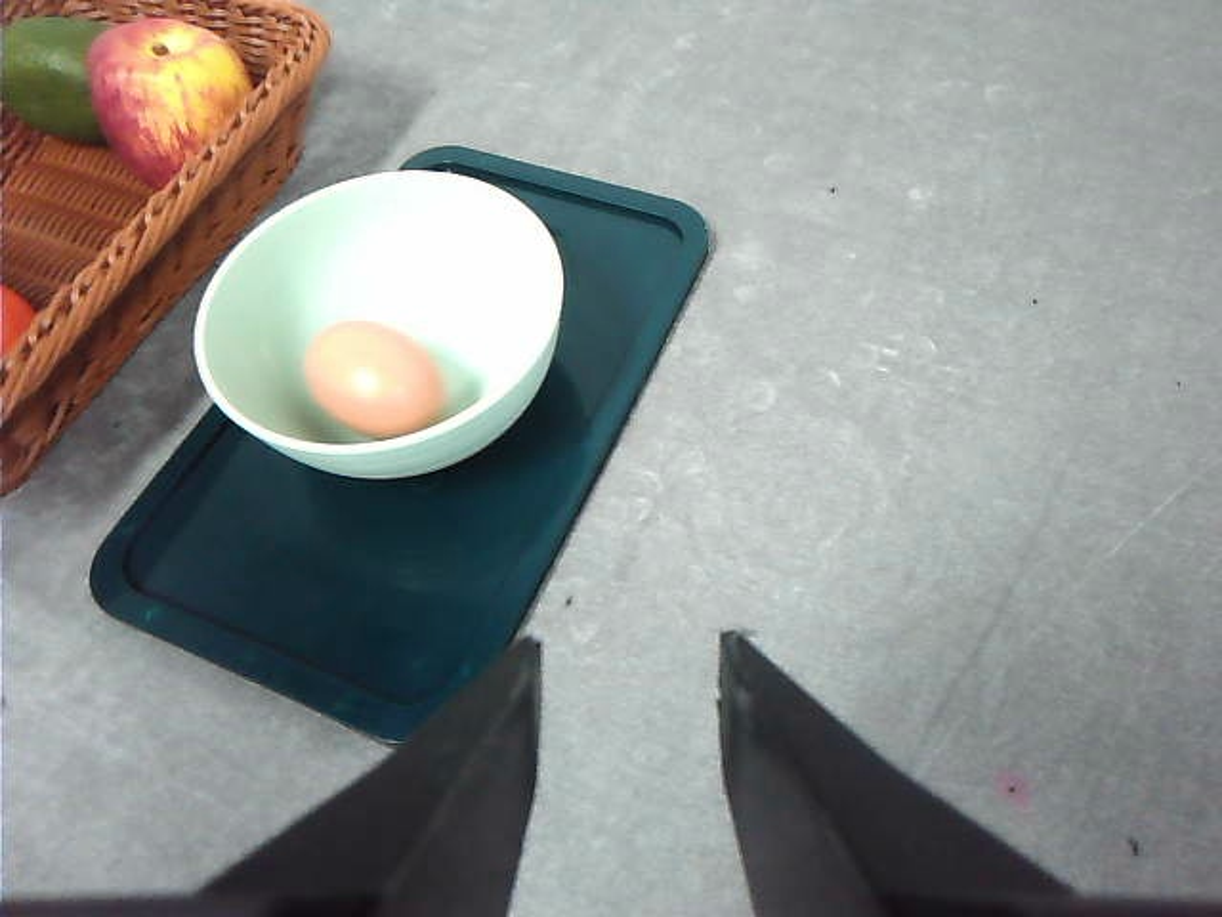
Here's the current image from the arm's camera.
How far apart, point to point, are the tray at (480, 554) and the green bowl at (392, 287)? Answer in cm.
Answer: 12.3 centimetres.
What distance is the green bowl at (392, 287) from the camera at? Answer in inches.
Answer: 14.3 inches.
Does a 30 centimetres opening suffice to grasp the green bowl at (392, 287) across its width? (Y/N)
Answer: Y.
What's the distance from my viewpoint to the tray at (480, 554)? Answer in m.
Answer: 0.325 metres.
